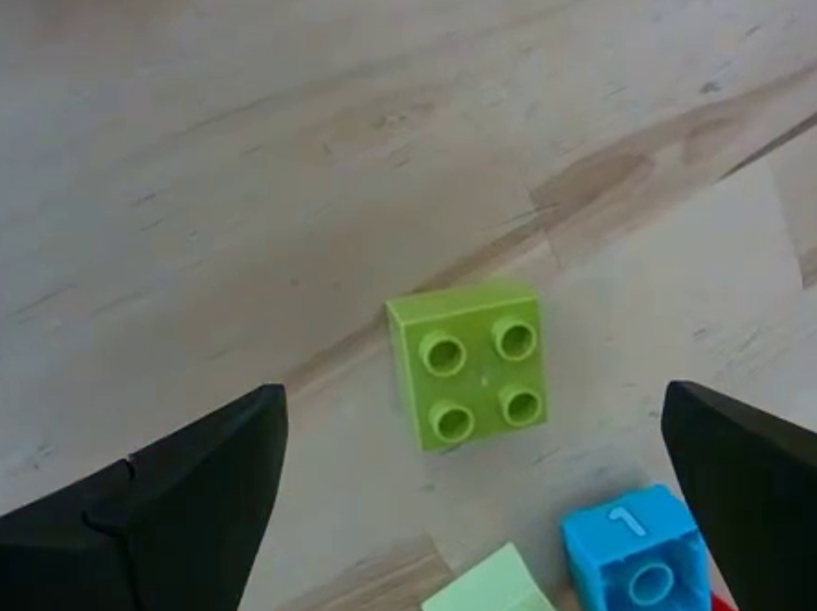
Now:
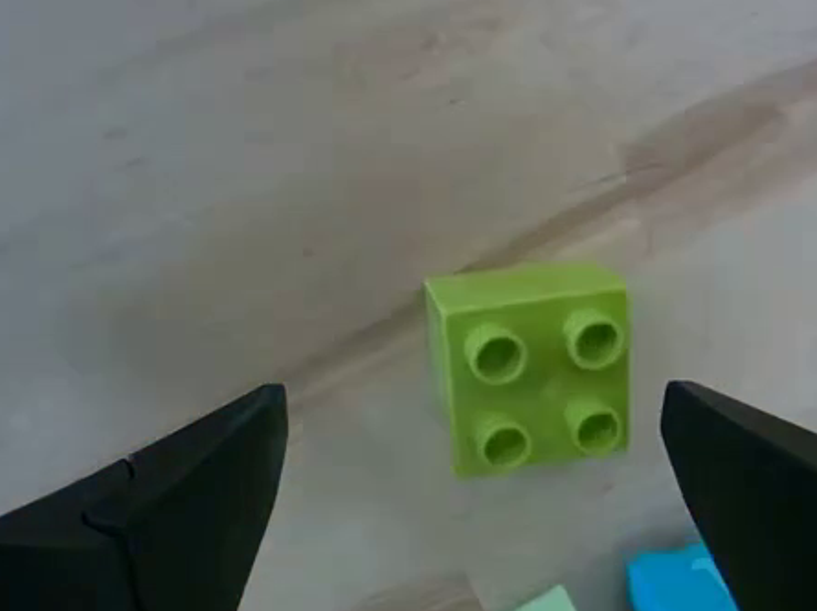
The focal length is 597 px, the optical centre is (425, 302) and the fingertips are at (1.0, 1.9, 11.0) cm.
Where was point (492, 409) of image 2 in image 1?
[442, 395]
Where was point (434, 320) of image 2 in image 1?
[394, 330]
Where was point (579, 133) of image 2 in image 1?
[497, 182]
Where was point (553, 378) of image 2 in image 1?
[486, 369]
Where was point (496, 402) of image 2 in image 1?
[445, 390]
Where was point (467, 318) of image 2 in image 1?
[419, 327]
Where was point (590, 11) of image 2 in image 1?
[499, 93]
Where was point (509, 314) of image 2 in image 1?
[451, 323]
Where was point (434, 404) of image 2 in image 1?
[396, 396]
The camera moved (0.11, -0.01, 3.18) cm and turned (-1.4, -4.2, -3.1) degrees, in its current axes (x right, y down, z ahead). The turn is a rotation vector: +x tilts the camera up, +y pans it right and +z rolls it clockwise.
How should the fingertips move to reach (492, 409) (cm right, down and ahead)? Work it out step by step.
Same point in image 1: (442, 395)
Lens distortion: small
With the camera's turn undone = (442, 395) rotated by (1.4, 4.2, 3.1) degrees = (481, 382)
Parallax in y = 382 - 409 = -27 px
Pixels from centre = 382 - 302 = 80 px
Depth = (focal length * move down - pixels from centre * move ahead) / parallax = (597 * (-0.01) - 80 * 3.18) / (-27) = (-5.97 - 254.4) / (-27) = -260.37 / (-27) = 9.6 cm
Right of the camera = (x - centre x) * depth / focal length = (492 - 425) * 9.6 / 597 = 1.1 cm
Down from the camera = (y - centre y) * depth / focal length = (409 - 302) * 9.6 / 597 = 1.7 cm
Offset = (right, down, depth) - fingertips = (1.1, 1.7, 9.6) - (1.0, 1.9, 11.0) = (0.1, -0.2, -1.4) cm
If I closed now, would that point be between the fingertips? yes
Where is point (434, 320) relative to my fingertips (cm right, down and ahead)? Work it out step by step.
Same point in image 1: (394, 330)
Lens distortion: small
With the camera's turn undone = (394, 330) rotated by (1.4, 4.2, 3.1) degrees = (437, 315)
Parallax in y = 315 - 320 = -5 px, too small to triangulate
Estimated depth ≈ 10.5 cm
Right of the camera = (x - centre x) * depth / focal length = (434 - 425) * 10.5 / 597 = 0.2 cm
Down from the camera = (y - centre y) * depth / focal length = (320 - 302) * 10.5 / 597 = 0.3 cm
Offset = (right, down, depth) - fingertips = (0.2, 0.3, 10.5) - (1.0, 1.9, 11.0) = (-0.8, -1.6, -0.5) cm
If I closed now, would that point be between the fingertips? maybe
